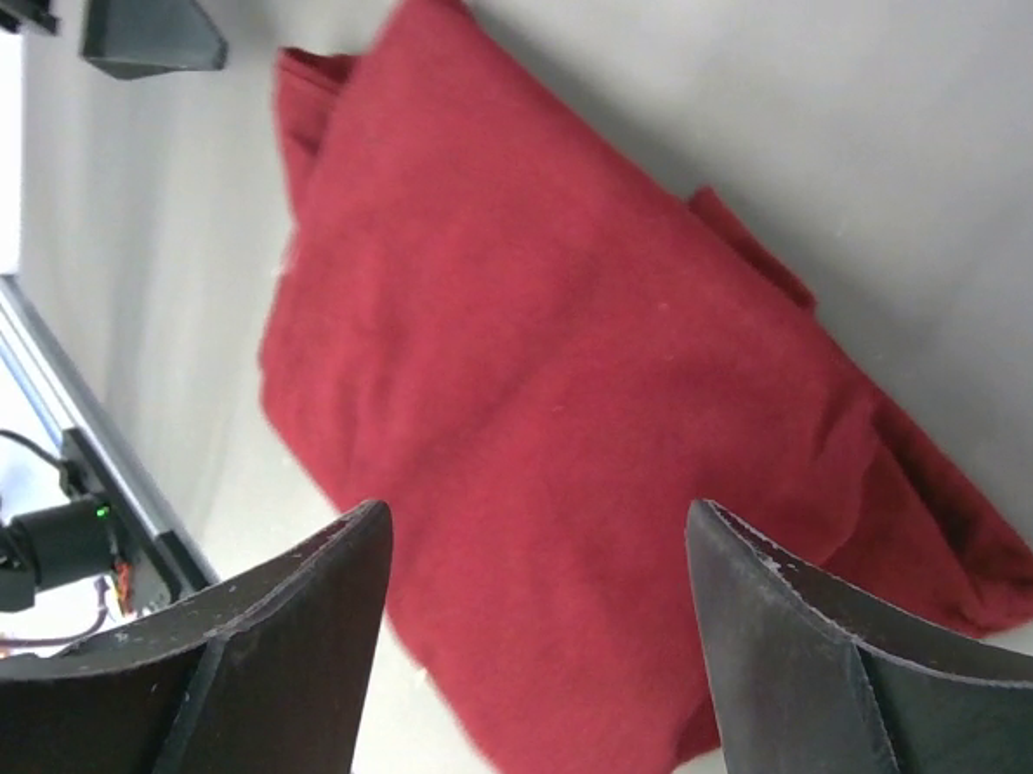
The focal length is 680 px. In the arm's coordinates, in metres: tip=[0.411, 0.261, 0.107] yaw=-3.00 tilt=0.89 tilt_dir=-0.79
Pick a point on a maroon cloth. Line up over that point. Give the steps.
Maroon cloth: pixel (526, 347)
Going straight down, the gripper lands at: (646, 468)
Error right in the image: about -0.047 m
Error up in the image: about 0.030 m
Image right, in the arm's axes = (cos(yaw), sin(yaw)) = (cos(-3.00), sin(-3.00)) = (-0.990, -0.141)
Image up, in the arm's axes = (-sin(yaw), cos(yaw)) = (0.141, -0.990)
Move = error right * image right + error up * image up = -0.047 * (-0.990, -0.141) + 0.030 * (0.141, -0.990) = (0.051, -0.023) m
New position = tip + move = (0.411, 0.261) + (0.051, -0.023) = (0.462, 0.238) m
Distance to move = sqrt(0.051^2 + (-0.023)^2) = 0.056 m
Lined up before the move (within 0.02 m)? 0.056 >= 0.02, so no
